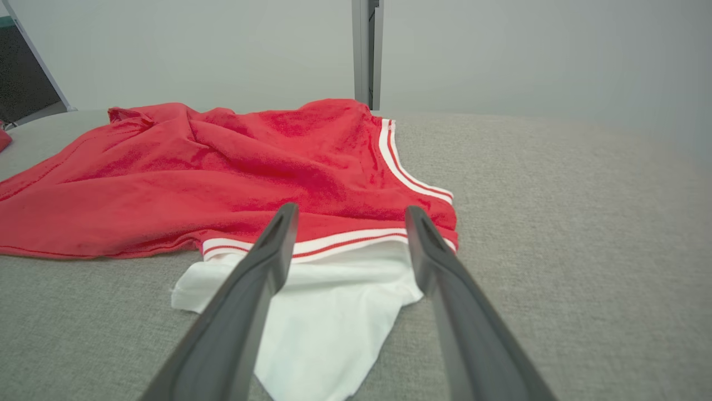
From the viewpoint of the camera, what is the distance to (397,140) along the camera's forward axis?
30.9 centimetres

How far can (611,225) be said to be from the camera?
0.655 ft

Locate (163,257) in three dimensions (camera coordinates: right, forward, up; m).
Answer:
(-0.134, 0.189, -0.042)

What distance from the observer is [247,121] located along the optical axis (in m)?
0.286

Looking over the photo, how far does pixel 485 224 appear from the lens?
0.201 m

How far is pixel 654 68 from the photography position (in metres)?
0.525

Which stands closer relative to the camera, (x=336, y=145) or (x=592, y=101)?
(x=336, y=145)

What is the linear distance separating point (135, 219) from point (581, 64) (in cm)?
78.8

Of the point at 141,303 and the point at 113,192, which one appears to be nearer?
the point at 141,303

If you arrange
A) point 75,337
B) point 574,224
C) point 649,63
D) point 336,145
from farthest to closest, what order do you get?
point 649,63 > point 336,145 > point 574,224 > point 75,337

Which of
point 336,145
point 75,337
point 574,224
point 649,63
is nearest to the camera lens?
point 75,337

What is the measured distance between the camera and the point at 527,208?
8.45 inches

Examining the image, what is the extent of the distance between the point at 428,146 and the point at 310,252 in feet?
0.608

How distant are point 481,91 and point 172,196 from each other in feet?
2.131

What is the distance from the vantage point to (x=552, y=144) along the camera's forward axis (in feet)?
0.985

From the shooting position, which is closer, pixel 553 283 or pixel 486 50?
pixel 553 283

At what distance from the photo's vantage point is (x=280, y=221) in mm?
96

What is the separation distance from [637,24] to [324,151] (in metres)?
0.691

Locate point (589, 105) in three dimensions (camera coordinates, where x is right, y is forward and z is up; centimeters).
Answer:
(53.0, 59.4, 20.6)

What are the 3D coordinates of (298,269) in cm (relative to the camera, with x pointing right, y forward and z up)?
(-3.4, 16.5, -4.4)

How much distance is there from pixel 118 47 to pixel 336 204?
2.996 feet

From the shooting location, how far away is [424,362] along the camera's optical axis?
0.136 m

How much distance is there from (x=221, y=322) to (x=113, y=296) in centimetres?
16.7
